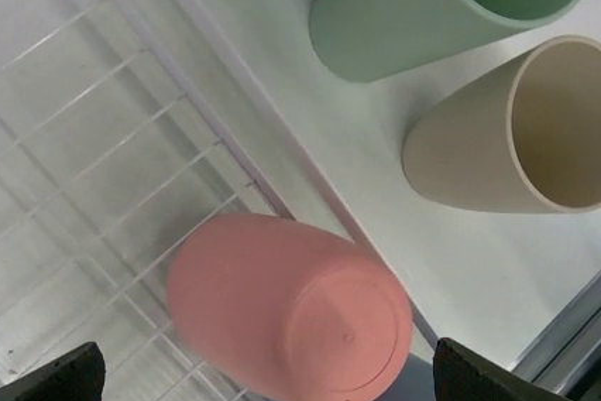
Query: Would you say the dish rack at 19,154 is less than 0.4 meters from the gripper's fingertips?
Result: Yes.
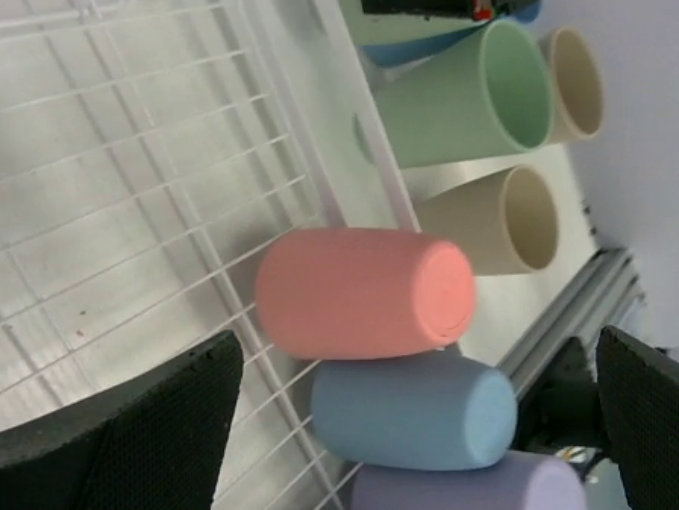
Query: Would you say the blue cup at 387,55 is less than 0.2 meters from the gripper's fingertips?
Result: No.
